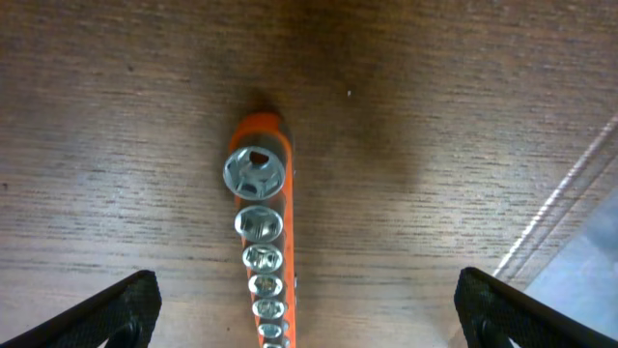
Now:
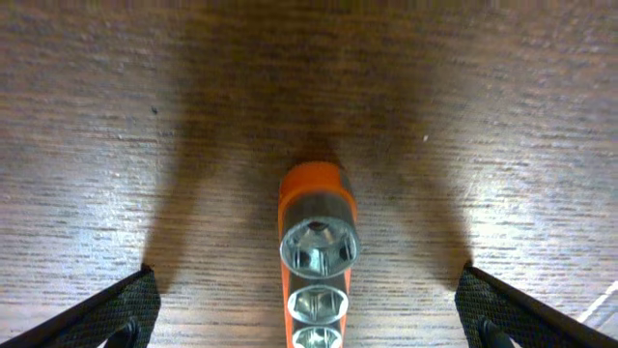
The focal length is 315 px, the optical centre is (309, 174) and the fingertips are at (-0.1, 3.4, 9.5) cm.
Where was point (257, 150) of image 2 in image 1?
[214, 102]
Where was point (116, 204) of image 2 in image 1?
[104, 148]
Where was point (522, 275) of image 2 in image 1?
[448, 218]
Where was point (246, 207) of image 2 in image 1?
[209, 151]
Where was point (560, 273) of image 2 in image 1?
[479, 217]
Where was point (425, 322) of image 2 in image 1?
[369, 262]
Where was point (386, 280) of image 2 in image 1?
[331, 221]
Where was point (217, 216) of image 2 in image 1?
[186, 159]
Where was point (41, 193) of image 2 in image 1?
[44, 138]
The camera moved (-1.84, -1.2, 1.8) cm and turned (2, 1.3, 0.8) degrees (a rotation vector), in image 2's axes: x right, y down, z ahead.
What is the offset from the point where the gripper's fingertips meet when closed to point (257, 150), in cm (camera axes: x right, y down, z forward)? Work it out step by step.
Match in image 1: (214, 102)
Lens distortion: small
Without the rotation = (214, 102) rotated by (-2, -1.3, -0.8) degrees = (206, 114)
Disparity in x = 206 − 257 = -51 px
Pixels from centre = 206 − 309 = -103 px
Depth = (focal length × move right − pixels from centre × move ahead) ÷ disparity = (315 × (-1.84) − (-103) × 1.8) ÷ (-51) = (-579.6 − (-185.4)) ÷ (-51) = -394.2 ÷ (-51) = 7.7 cm
Right of the camera = (x − centre x) × depth ÷ focal length = (257 − 309) × 7.7 ÷ 315 = -1.3 cm
Down from the camera = (y − centre y) × depth ÷ focal length = (150 − 174) × 7.7 ÷ 315 = -0.6 cm
From the fingertips = (right, down, depth) − fingertips = (-1.3, -0.6, 7.7) − (-0.1, 3.4, 9.5) = (-1.2, -4.0, -1.8) cm
Would closing now pinch that exact spot? no
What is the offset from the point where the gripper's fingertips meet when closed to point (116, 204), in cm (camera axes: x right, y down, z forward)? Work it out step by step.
Match in image 1: (104, 148)
Lens distortion: small
Without the rotation = (104, 148) rotated by (-2, -1.3, -0.8) degrees = (94, 162)
Disparity in y = 162 − 204 = -42 px
Pixels from centre = 162 − 174 = -12 px
Depth = (focal length × move down − pixels from centre × move ahead) ÷ disparity = (315 × (-1.2) − (-12) × 1.8) ÷ (-42) = (-378 − (-21.6)) ÷ (-42) = -356.4 ÷ (-42) = 8.5 cm
Right of the camera = (x − centre x) × depth ÷ focal length = (116 − 309) × 8.5 ÷ 315 = -5.2 cm
Down from the camera = (y − centre y) × depth ÷ focal length = (204 − 174) × 8.5 ÷ 315 = 0.8 cm
From the fingertips = (right, down, depth) − fingertips = (-5.2, 0.8, 8.5) − (-0.1, 3.4, 9.5) = (-5.1, -2.6, -1.0) cm
Would closing now pinch that exact spot? no
